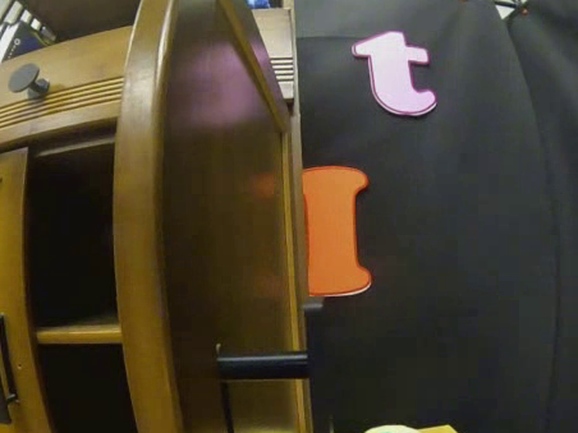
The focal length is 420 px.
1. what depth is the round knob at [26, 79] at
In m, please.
0.360 meters
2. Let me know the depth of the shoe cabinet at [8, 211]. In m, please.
0.385 meters
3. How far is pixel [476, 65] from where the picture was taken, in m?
1.020 meters
